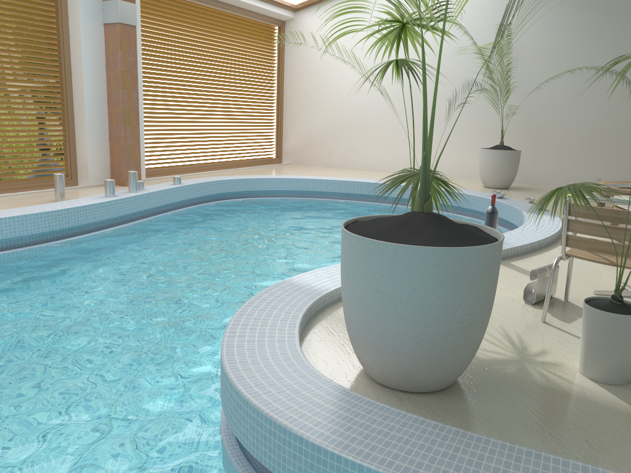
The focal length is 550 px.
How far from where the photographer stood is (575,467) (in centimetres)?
165

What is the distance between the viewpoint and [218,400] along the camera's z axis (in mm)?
2616

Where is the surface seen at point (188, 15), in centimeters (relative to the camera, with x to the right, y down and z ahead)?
(-220, -383, 946)

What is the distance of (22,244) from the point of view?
17.3 feet

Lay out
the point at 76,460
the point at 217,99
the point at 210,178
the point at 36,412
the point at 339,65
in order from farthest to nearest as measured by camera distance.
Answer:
the point at 339,65 → the point at 217,99 → the point at 210,178 → the point at 36,412 → the point at 76,460

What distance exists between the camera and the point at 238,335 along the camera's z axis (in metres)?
2.53

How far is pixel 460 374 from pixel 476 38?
8.96 m

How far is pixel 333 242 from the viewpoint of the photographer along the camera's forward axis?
5953 mm

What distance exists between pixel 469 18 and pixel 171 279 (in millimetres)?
7917

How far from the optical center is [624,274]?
412 cm

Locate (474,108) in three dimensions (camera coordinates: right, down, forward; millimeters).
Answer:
(2920, -2353, 10057)

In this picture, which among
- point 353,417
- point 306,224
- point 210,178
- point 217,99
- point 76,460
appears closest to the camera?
point 353,417

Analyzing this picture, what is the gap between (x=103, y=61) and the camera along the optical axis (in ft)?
24.6

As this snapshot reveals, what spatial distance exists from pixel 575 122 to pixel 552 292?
6.90 metres

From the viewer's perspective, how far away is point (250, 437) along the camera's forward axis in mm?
1982

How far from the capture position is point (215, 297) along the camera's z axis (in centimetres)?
405

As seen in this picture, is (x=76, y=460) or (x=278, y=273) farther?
(x=278, y=273)

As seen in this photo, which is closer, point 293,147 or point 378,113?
point 378,113

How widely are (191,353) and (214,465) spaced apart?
1.05m

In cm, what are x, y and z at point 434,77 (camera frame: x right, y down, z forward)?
(225, -300, 1031)

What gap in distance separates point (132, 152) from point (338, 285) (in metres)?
5.43

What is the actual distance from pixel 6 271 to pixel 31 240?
940 mm

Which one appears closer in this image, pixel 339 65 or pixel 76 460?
pixel 76 460
